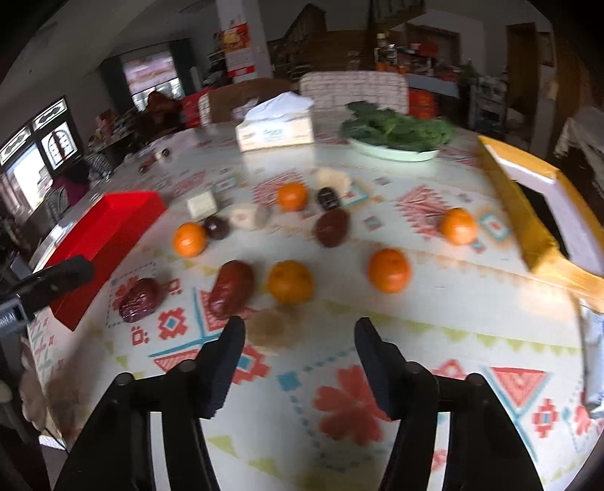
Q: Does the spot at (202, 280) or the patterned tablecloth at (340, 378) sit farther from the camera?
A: spot at (202, 280)
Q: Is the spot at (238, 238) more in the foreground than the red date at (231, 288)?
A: No.
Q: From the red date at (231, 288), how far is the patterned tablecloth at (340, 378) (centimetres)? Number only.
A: 9.7
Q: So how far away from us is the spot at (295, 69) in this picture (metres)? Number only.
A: 2.739
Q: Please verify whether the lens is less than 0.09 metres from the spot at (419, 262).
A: No.
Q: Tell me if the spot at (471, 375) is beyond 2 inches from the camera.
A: Yes.
